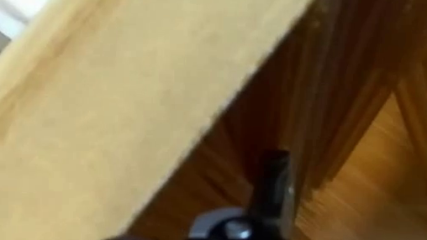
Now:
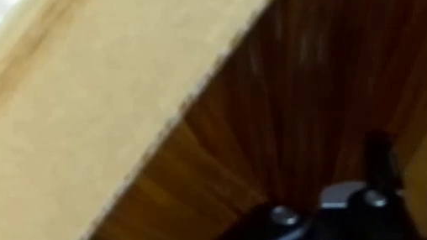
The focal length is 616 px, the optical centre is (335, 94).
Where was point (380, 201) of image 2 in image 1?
on the gripper
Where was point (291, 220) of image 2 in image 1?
on the gripper
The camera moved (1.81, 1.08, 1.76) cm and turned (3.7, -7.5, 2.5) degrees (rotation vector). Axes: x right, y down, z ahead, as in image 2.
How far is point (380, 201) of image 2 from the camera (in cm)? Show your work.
In image 1: it moves with the camera, so can't triangulate
Depth by eye ≈ 12.6 cm
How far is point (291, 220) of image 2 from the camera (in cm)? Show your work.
In image 1: it moves with the camera, so can't triangulate
Depth by eye ≈ 11.7 cm
